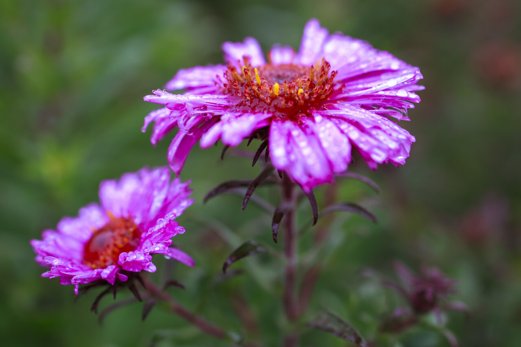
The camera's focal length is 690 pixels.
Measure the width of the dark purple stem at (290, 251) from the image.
2 millimeters.
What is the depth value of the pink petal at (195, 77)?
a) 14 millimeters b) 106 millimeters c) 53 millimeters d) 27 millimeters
b
